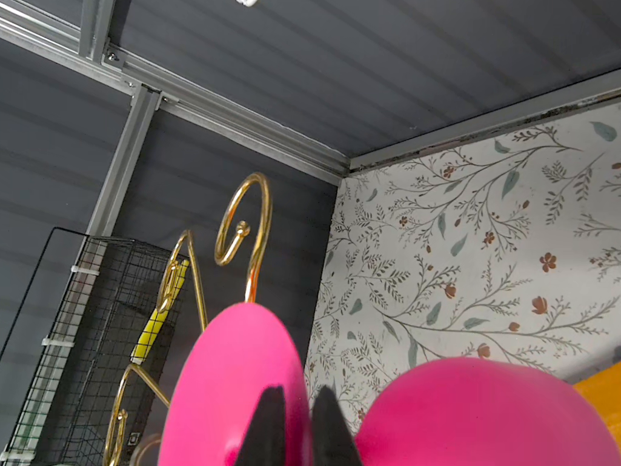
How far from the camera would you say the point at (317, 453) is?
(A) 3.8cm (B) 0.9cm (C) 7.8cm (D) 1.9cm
(C) 7.8cm

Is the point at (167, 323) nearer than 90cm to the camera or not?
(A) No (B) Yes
(B) Yes

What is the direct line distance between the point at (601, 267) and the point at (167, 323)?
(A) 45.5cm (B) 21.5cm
(A) 45.5cm

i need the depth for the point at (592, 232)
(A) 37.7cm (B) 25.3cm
(A) 37.7cm

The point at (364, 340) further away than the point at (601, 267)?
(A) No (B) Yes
(B) Yes

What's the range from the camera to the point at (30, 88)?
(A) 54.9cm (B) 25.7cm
(A) 54.9cm

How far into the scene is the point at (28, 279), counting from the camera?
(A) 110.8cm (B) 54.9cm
(B) 54.9cm

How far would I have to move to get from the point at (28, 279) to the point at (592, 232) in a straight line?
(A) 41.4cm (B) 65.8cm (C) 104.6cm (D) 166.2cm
(B) 65.8cm

